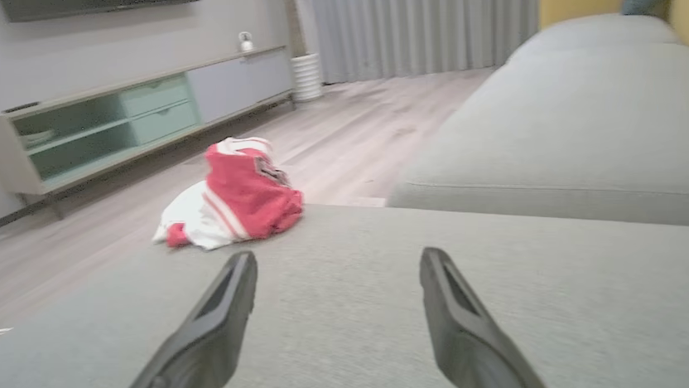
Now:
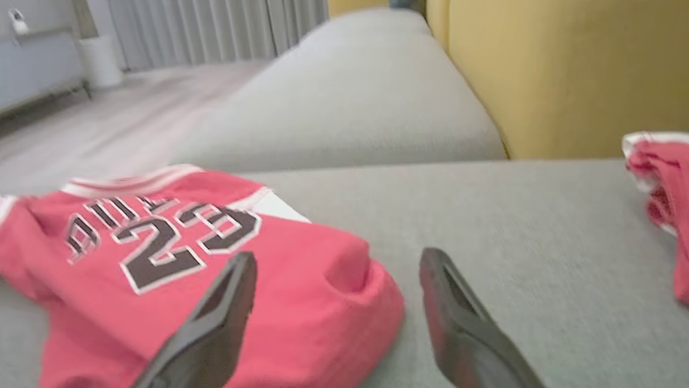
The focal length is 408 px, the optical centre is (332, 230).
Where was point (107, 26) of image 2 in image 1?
[314, 44]
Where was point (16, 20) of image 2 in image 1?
[244, 41]
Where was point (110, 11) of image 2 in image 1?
[317, 30]
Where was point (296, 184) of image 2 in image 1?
[588, 244]
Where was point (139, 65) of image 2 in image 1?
[336, 79]
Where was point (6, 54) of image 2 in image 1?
[235, 70]
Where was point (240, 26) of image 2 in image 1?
[436, 39]
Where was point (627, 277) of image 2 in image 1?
out of view
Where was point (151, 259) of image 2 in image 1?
hidden
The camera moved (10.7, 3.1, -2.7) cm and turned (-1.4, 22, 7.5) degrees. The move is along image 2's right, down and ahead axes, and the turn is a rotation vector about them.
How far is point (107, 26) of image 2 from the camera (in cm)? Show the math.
In image 1: (314, 44)
Lens distortion: small
Without the rotation = (314, 44) rotated by (1.4, -22, -7.5) degrees = (115, 26)
Disparity in x = 115 - 107 = 8 px, too small to triangulate
Depth: about 358.1 cm
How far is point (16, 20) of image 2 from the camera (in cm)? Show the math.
In image 1: (244, 41)
Lens distortion: too large to triangulate
Depth: about 266.7 cm
